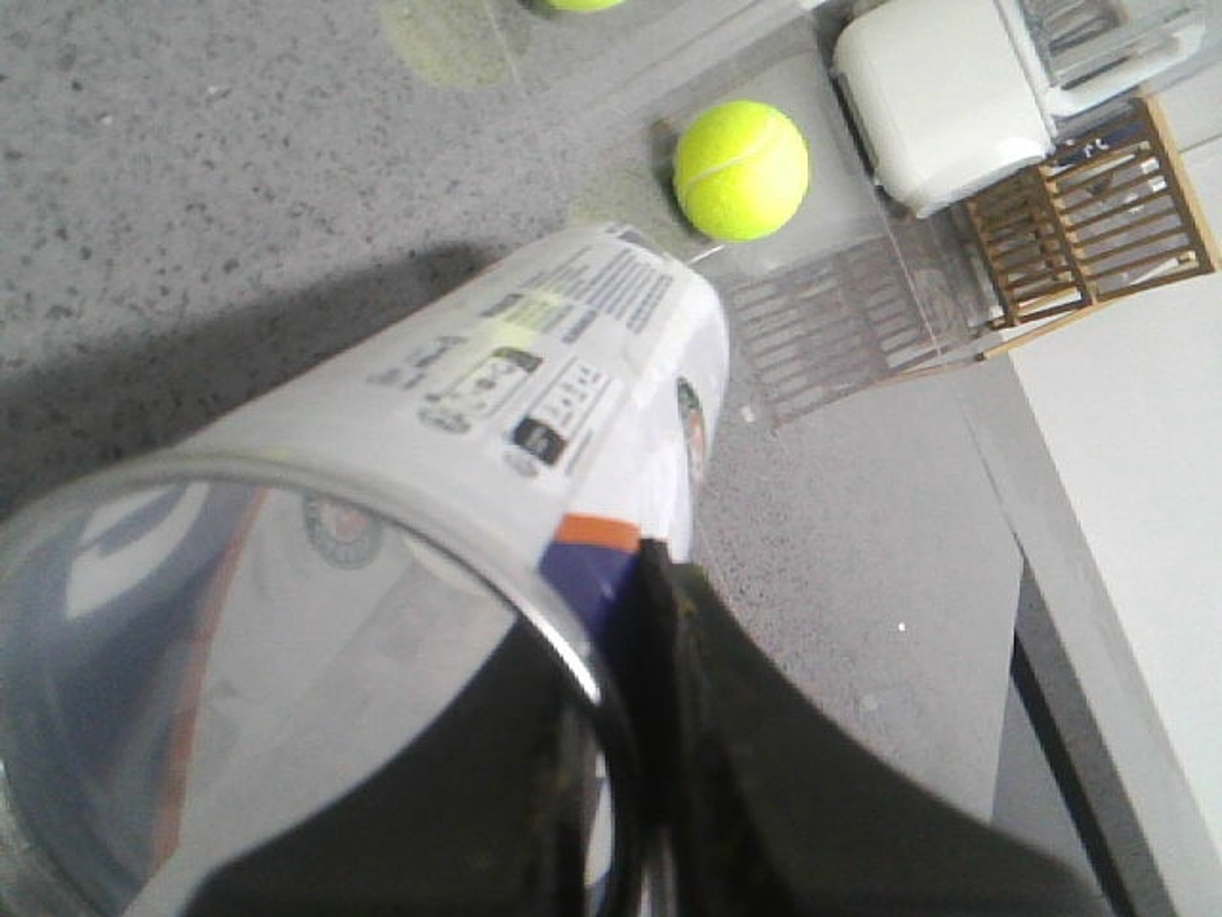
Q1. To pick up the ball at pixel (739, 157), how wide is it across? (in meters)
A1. 0.063 meters

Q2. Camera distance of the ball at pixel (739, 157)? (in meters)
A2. 0.417 meters

